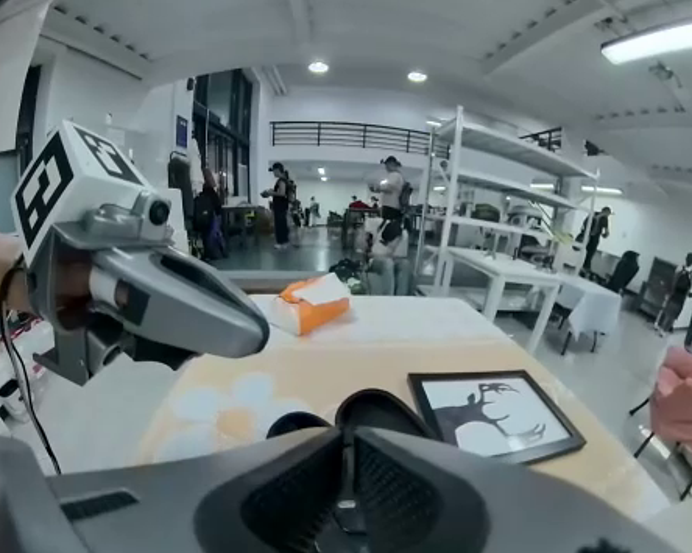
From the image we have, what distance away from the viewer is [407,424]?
0.647ft

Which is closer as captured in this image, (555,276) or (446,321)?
(446,321)

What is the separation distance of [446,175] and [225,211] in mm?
3362

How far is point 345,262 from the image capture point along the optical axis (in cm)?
280.9

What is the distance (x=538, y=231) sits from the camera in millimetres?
2164

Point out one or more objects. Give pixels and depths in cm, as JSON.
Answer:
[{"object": "case", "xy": [376, 415], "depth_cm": 21.9}]

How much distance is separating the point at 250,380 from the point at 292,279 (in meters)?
2.618

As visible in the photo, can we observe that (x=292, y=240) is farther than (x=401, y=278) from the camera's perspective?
Yes

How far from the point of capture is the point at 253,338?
0.128 meters

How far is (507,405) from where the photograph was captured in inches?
9.46

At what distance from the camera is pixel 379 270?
8.888 ft

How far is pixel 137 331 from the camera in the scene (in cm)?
10.2

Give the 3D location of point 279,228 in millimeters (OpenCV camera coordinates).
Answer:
(-1217, -907, 4280)

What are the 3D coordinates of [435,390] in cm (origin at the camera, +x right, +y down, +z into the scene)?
(11.9, 14.8, 27.3)

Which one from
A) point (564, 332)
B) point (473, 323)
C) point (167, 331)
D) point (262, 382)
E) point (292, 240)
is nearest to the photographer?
point (167, 331)

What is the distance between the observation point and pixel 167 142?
2587mm

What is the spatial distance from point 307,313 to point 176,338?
327 mm

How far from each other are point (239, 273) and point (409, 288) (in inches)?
80.85
